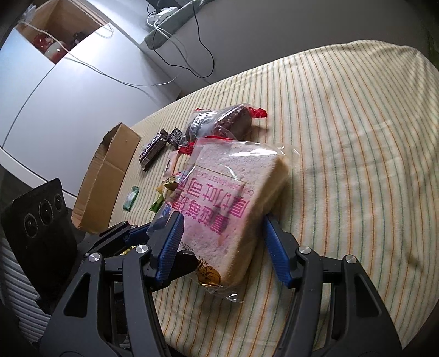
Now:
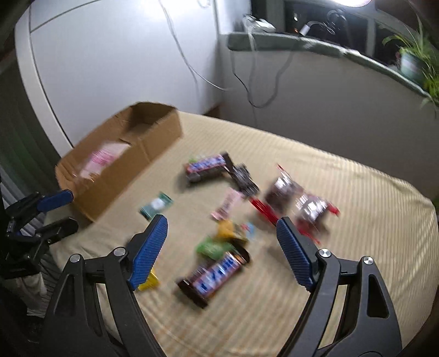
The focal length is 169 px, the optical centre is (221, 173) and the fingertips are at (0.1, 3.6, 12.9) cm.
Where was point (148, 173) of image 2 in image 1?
[126, 180]
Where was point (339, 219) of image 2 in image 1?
[274, 115]
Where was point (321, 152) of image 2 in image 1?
[245, 72]
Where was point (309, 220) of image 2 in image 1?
[219, 130]
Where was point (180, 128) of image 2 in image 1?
[135, 134]
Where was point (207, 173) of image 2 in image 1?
[154, 152]
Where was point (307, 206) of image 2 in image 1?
[216, 121]
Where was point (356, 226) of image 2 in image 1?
[301, 110]
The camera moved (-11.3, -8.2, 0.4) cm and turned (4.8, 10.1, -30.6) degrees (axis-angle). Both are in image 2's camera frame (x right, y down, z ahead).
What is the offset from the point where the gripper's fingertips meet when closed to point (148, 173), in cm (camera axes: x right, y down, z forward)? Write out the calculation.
Same point in image 1: (126, 180)
Lens distortion: too large to triangulate
Estimated depth: about 27.6 cm
Right of the camera: about -12.7 cm
Down from the camera: about 0.1 cm
Offset = (right, down, depth) - fingertips = (-12.7, 0.1, 27.6) - (0.1, 3.6, 12.9) = (-12.8, -3.5, 14.7) cm
Between the fingers? no
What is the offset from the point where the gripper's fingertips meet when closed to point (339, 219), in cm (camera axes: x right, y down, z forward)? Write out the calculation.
Same point in image 1: (274, 115)
Lens distortion: too large to triangulate
Estimated depth: about 18.3 cm
Right of the camera: about 16.2 cm
Down from the camera: about 6.3 cm
Offset = (right, down, depth) - fingertips = (16.2, 6.3, 18.3) - (0.1, 3.6, 12.9) = (16.1, 2.7, 5.4) cm
Between the fingers? no
